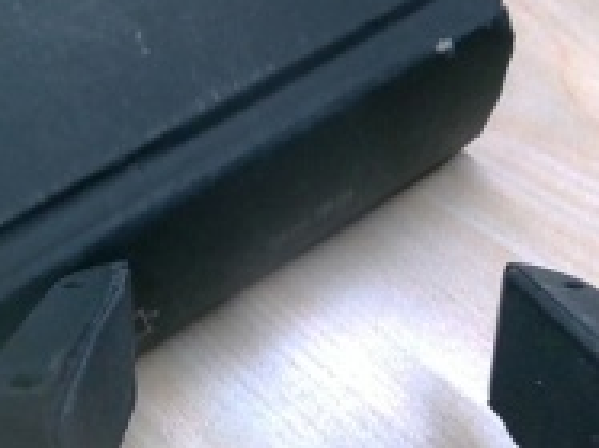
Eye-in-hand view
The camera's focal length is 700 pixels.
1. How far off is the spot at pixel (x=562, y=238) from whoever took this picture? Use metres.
Roughly 0.142 m
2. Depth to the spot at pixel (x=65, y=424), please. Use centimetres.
Roughly 6.1 cm
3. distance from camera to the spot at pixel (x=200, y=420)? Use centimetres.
Roughly 12.3 cm
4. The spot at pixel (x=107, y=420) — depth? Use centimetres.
Roughly 7.6 cm
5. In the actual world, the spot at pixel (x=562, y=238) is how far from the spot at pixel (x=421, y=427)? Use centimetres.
Roughly 4.9 cm
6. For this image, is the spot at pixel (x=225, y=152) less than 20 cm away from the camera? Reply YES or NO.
YES
